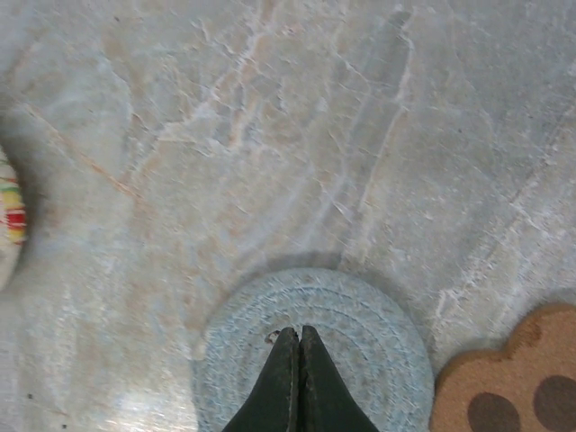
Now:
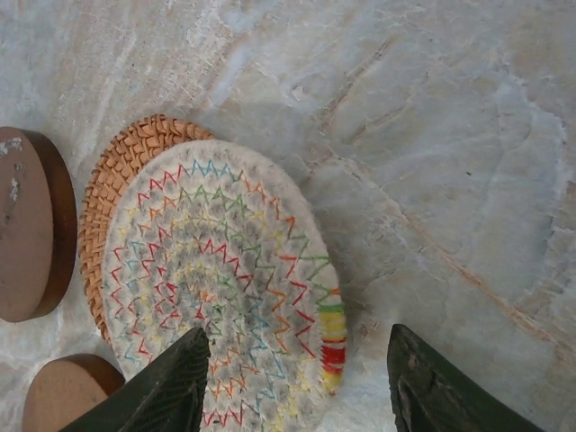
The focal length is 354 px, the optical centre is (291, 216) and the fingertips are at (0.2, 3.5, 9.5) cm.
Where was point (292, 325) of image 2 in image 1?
out of view
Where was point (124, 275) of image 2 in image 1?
out of view
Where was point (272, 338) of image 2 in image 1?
out of view
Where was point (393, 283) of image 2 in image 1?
[59, 178]
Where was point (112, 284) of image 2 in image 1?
out of view
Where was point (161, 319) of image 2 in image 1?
out of view
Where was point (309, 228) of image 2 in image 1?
out of view
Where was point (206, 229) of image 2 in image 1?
out of view
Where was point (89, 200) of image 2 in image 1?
out of view
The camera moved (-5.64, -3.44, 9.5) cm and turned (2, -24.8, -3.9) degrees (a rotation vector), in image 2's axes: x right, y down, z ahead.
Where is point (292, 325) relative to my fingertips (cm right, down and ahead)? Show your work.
Same point in image 1: out of view, so can't triangulate
Depth by eye ~ 9.9 cm
Right of the camera = (x - centre x) * depth / focal length = (292 - 291) * 9.9 / 354 = 0.0 cm
Down from the camera = (y - centre y) * depth / focal length = (325 - 216) * 9.9 / 354 = 3.0 cm
From the fingertips = (right, down, depth) - fingertips = (0.0, 3.0, 9.9) - (0.2, 3.5, 9.5) = (-0.2, -0.5, 0.4) cm
Is that point where the fingertips would close? maybe
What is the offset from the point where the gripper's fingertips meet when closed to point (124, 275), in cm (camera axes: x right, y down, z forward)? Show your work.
Same point in image 1: out of view, so can't triangulate
Depth by eye ~ 13.8 cm
Right of the camera = (x - centre x) * depth / focal length = (124 - 291) * 13.8 / 354 = -6.5 cm
Down from the camera = (y - centre y) * depth / focal length = (275 - 216) * 13.8 / 354 = 2.3 cm
From the fingertips = (right, down, depth) - fingertips = (-6.5, 2.3, 13.8) - (0.2, 3.5, 9.5) = (-6.7, -1.2, 4.3) cm
Is that point where the fingertips would close? no
